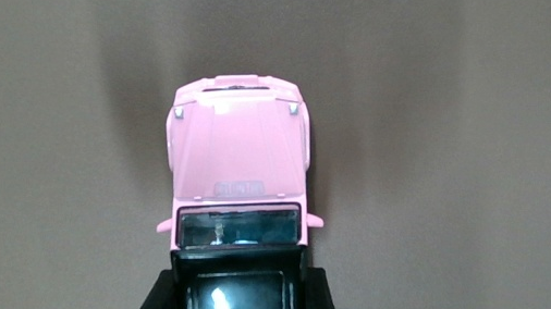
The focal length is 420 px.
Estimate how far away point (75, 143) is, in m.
0.171
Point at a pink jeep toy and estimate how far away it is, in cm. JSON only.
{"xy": [239, 127], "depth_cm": 14.1}
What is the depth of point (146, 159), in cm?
17.2
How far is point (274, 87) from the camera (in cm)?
14.7
